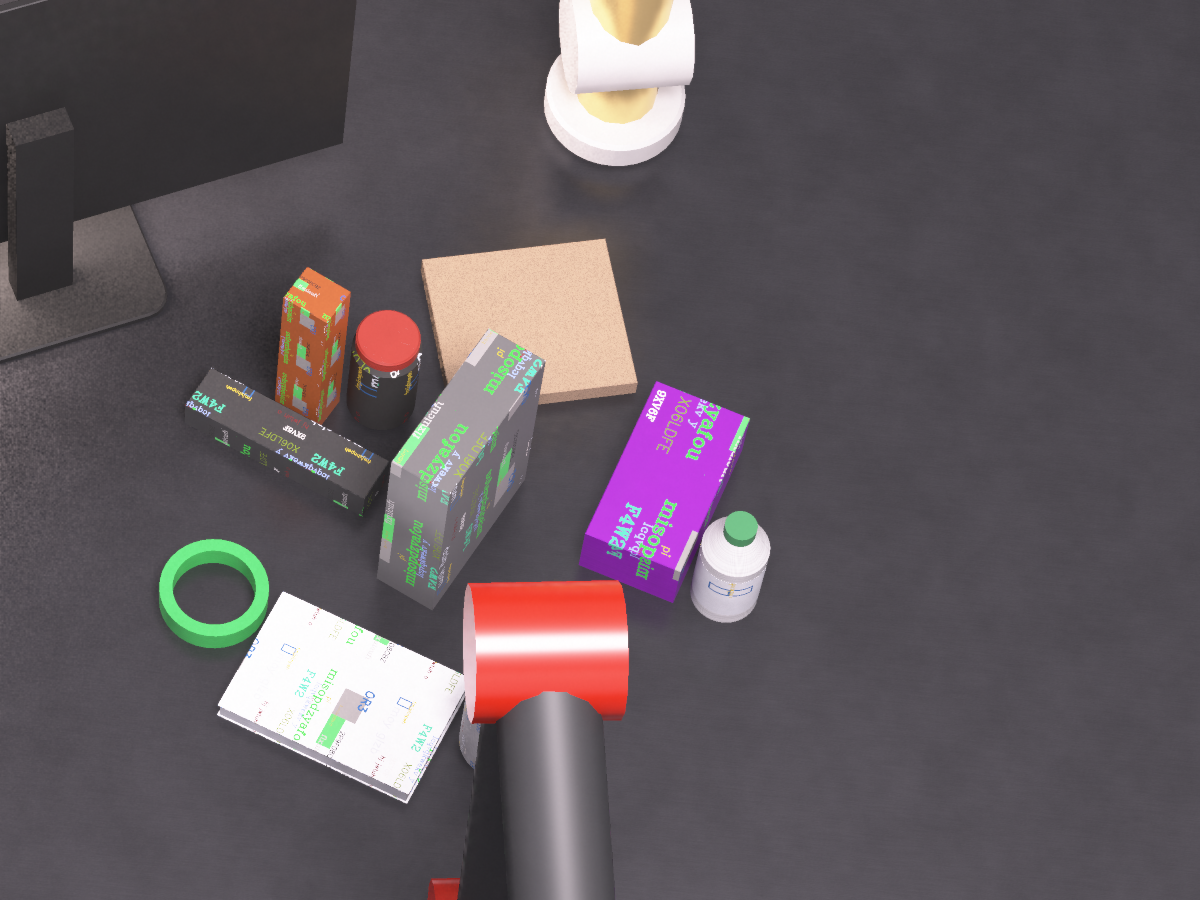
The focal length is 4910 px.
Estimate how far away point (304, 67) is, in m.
4.508
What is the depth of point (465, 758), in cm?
442.7
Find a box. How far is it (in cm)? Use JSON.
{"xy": [286, 441], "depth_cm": 453.7}
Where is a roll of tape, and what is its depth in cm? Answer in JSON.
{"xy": [221, 556], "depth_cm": 449.5}
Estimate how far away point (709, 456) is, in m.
4.541
